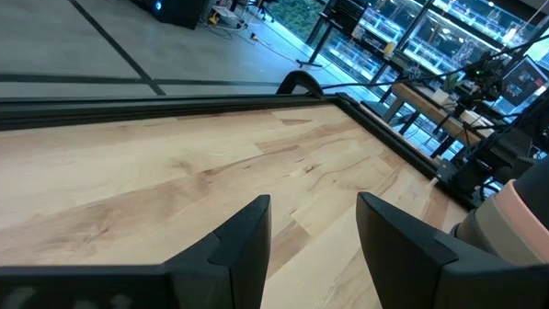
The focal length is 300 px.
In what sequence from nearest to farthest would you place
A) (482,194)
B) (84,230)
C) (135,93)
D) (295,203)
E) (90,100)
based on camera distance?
(84,230) < (90,100) < (295,203) < (482,194) < (135,93)

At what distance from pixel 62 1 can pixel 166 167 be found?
9.479 feet

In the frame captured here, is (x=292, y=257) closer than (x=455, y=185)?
Yes

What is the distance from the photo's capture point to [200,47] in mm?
3050

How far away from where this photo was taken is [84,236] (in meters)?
0.218

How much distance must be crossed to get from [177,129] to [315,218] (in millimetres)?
202

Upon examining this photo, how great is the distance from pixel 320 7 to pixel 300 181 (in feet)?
13.836

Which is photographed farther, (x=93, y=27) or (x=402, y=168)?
(x=93, y=27)

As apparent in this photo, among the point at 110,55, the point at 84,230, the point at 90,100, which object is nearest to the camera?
the point at 84,230

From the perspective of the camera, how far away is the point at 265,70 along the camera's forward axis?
11.367 feet

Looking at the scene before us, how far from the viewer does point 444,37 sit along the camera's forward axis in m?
3.415

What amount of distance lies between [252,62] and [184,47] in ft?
2.864

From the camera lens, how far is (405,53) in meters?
3.521

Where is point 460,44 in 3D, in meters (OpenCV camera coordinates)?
(2.159, -1.277, 3.353)

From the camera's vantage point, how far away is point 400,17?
3585 millimetres

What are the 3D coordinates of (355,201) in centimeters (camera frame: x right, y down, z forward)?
(12.1, 7.1, 44.0)

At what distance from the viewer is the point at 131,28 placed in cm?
262.9

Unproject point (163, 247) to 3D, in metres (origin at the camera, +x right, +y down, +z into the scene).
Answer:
(-0.089, 0.075, 0.240)

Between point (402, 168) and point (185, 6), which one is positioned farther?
point (185, 6)

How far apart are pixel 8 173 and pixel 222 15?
392.6cm

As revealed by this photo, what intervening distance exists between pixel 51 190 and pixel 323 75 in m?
3.967

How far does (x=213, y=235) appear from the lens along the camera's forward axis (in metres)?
0.073

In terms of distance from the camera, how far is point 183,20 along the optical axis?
3.204 meters
